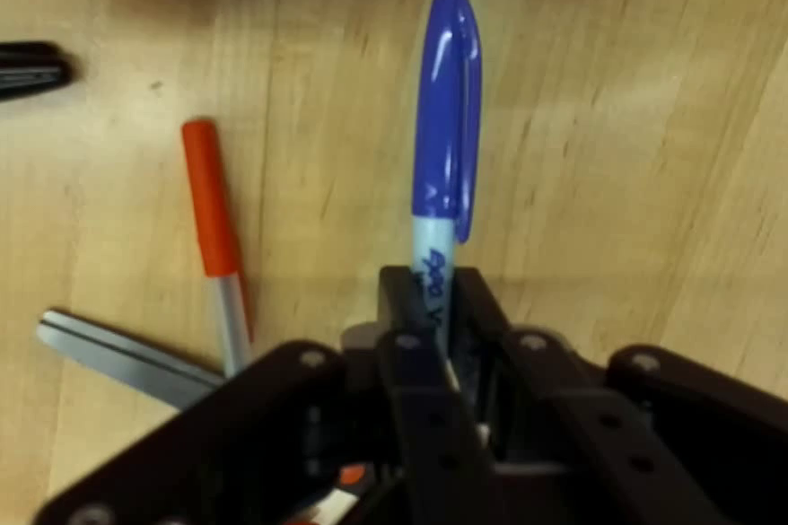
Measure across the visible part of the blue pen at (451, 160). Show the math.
Physical size ≈ 1.4 cm
Edges: (414, 158), (476, 163)
Apparent size = √((476 - 414)² + (163 - 158)²) = 62 px
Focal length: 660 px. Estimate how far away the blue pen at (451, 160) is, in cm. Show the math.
Distance = focal length × physical size / apparent size = 660 × 1.4 / 62 = 14.9 cm
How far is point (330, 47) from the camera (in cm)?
17.8
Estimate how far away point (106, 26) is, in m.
0.170
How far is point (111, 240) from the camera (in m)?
0.187
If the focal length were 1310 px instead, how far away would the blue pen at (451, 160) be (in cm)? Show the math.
Distance = focal length × physical size / apparent size = 1310 × 1.4 / 62 = 29.6 cm
